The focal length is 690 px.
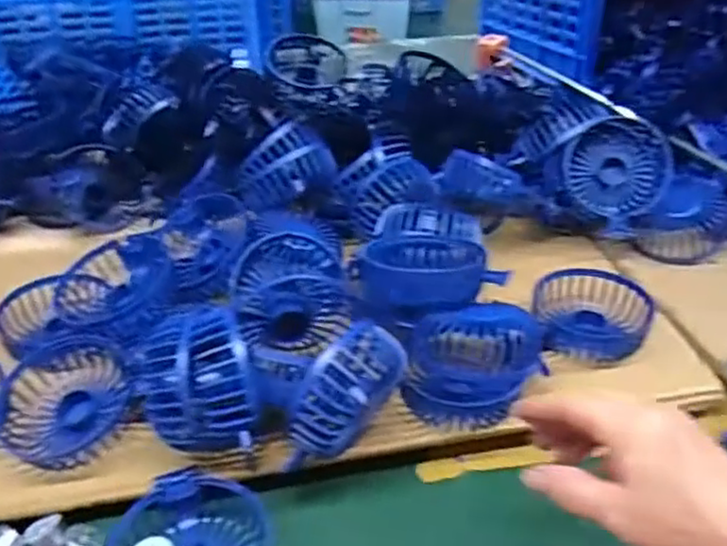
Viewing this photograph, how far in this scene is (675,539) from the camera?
0.276 m

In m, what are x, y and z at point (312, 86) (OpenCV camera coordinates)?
(-0.054, -0.198, 0.732)

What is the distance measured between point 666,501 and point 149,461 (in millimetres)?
325

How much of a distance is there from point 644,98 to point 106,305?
59.8cm

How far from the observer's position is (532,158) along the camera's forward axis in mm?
657

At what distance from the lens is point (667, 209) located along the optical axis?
2.044 feet

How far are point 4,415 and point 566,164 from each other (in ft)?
1.630

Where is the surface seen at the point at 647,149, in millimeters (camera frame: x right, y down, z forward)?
(262, -114, 636)

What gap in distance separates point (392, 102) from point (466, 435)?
43.6 centimetres

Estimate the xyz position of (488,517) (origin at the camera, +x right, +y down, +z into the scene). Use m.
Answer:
(0.081, 0.158, 0.445)

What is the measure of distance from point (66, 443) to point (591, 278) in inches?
16.23

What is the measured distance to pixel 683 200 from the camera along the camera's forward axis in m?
0.617

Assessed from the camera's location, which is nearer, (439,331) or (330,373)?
(330,373)

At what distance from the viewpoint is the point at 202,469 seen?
44.0 centimetres

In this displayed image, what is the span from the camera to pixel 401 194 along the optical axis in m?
0.608

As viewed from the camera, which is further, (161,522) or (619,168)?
(619,168)

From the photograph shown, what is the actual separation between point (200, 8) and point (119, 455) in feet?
3.036

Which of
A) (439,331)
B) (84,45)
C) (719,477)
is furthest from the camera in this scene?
(84,45)

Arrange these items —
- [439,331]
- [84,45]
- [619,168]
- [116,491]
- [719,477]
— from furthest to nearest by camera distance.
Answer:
[84,45] > [619,168] > [439,331] > [116,491] > [719,477]

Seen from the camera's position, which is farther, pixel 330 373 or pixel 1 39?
pixel 1 39

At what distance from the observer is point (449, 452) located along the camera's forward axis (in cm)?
45.4

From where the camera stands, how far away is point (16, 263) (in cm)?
66.2

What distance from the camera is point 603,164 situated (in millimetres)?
628
